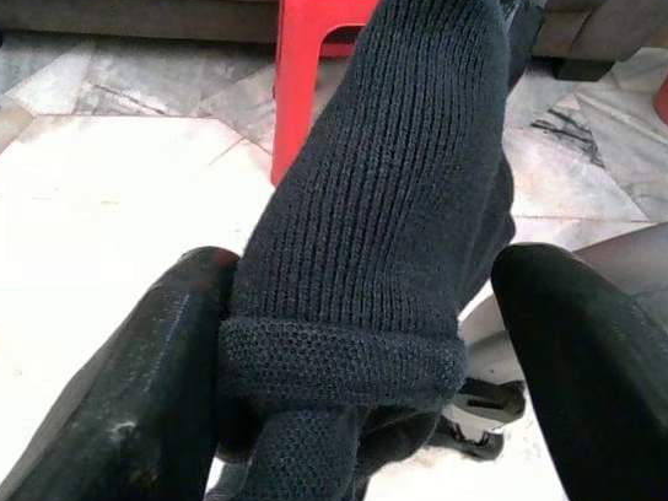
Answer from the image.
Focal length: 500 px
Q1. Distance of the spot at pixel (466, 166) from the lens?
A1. 3.5 inches

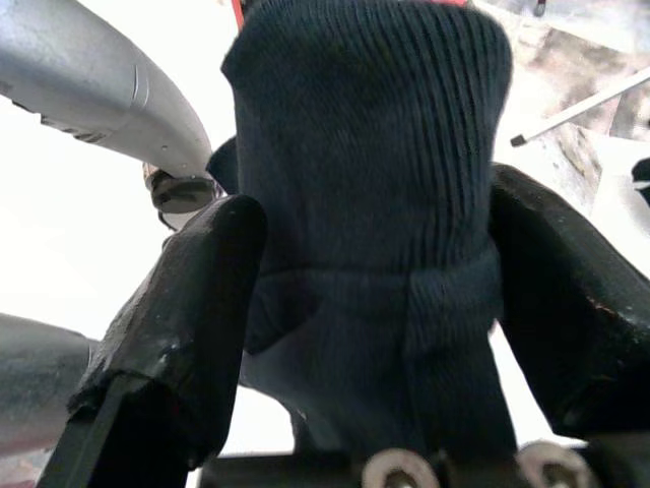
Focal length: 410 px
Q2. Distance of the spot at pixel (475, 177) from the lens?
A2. 2.6 inches

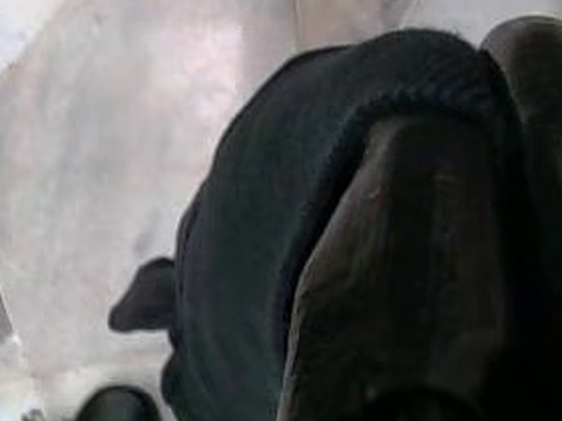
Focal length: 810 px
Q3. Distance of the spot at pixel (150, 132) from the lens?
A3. 26.6 inches

